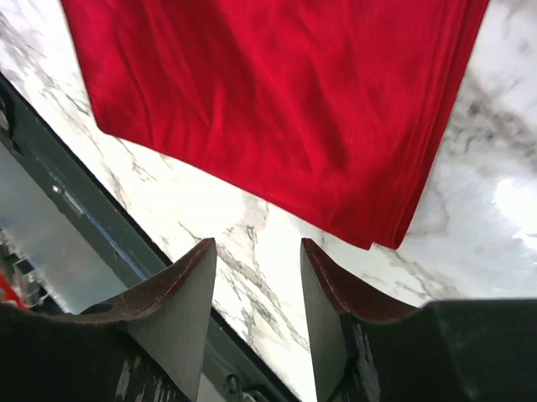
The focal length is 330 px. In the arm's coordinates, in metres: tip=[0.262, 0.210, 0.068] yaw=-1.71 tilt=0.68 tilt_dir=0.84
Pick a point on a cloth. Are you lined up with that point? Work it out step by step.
Cloth: pixel (314, 104)
Spot straight below the gripper: (306, 203)
Error right in the picture: about 0.003 m
Error up in the picture: about 0.055 m
Picture right, in the arm's axes = (cos(yaw), sin(yaw)) = (cos(-1.71), sin(-1.71)) = (-0.139, -0.990)
Picture up, in the arm's axes = (-sin(yaw), cos(yaw)) = (0.990, -0.139)
Move = error right * picture right + error up * picture up = 0.003 * (-0.139, -0.990) + 0.055 * (0.990, -0.139) = (0.054, -0.011) m
New position = tip + move = (0.262, 0.210) + (0.054, -0.011) = (0.316, 0.199) m
Distance to move = sqrt(0.054^2 + (-0.011)^2) = 0.055 m
Lined up (within 0.02 m)? 0.055 >= 0.02, so no
